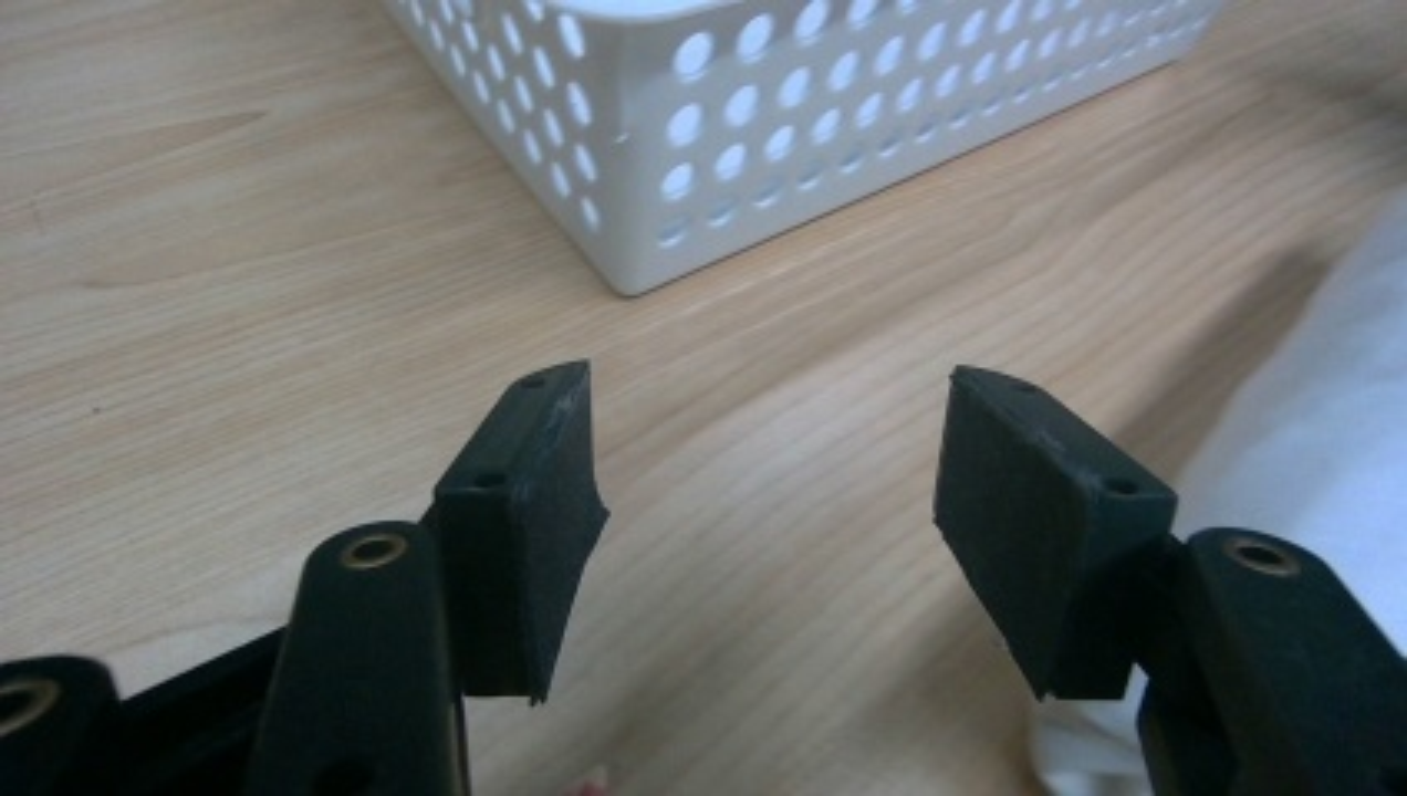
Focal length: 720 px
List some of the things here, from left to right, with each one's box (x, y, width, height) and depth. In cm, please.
1. white plastic basket: [385, 0, 836, 295], 15.1 cm
2. white cloth: [1032, 192, 375, 604], 12.6 cm

